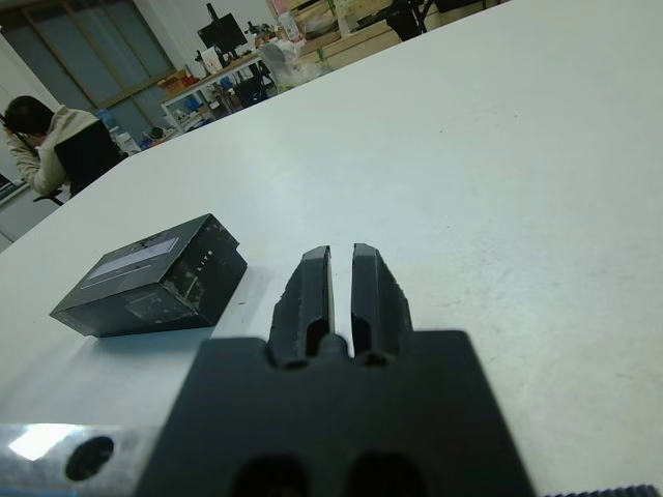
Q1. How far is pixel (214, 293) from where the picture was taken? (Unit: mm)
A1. approximately 170 millimetres

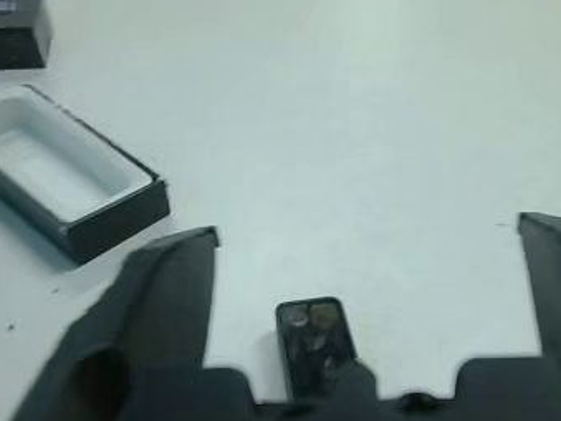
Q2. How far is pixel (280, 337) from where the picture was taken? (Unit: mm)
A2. approximately 185 millimetres

